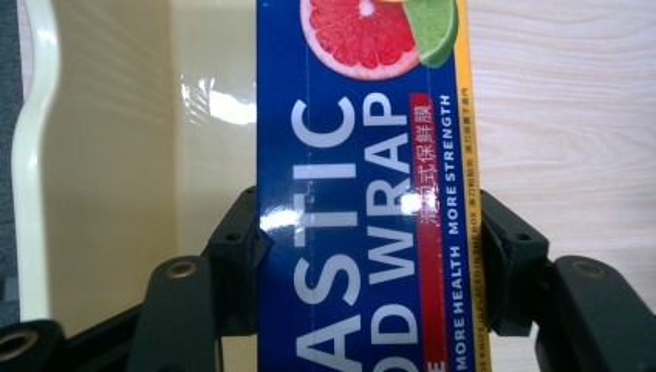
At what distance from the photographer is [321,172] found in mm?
82

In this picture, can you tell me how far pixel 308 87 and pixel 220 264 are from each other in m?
0.047

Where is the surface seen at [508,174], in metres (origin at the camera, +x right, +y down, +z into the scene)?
(0.178, -0.012, 0.331)

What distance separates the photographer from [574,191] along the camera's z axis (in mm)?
347

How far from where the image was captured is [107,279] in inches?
6.88

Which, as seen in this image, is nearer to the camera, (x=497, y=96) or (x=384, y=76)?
(x=384, y=76)

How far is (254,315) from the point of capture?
0.077 meters

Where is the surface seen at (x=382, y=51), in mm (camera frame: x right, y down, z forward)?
(14, -34, 85)

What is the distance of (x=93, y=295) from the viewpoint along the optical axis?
0.531 ft

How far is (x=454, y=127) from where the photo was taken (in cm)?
8.4

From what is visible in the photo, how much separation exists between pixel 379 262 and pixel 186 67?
259 millimetres

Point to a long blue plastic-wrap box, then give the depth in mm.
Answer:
[364, 202], 81 mm

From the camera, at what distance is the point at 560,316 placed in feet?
0.199

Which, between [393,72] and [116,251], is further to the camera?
[116,251]

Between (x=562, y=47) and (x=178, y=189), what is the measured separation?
38.4cm

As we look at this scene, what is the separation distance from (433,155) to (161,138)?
0.229 m

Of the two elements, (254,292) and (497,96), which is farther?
(497,96)

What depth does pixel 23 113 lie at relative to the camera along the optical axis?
0.128 meters
